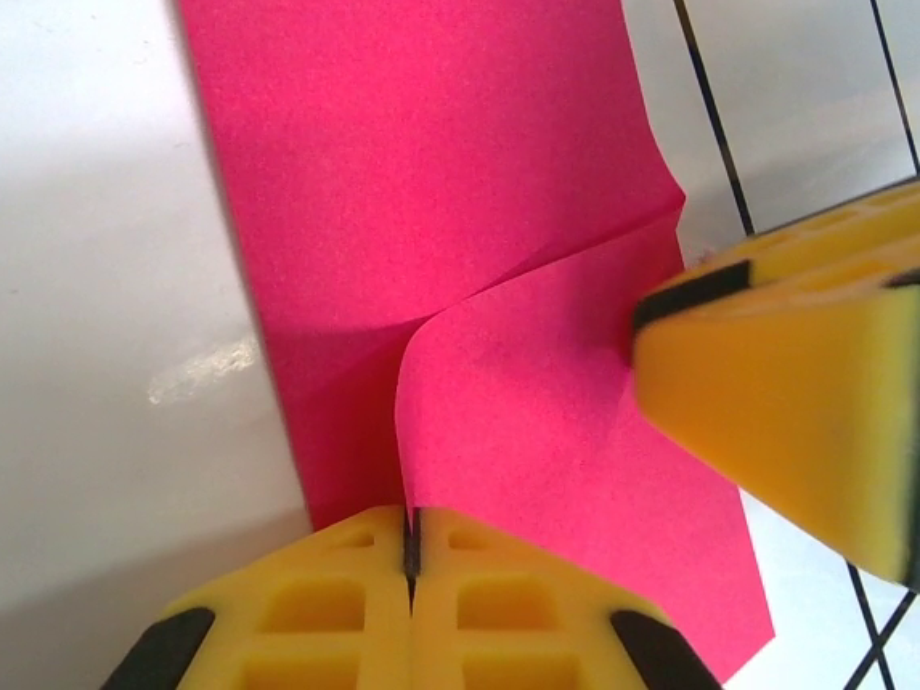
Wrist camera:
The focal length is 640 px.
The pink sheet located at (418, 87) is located 7.2 cm from the end effector's fingertips.
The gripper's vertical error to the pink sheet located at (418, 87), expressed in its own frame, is 5.8 cm up.
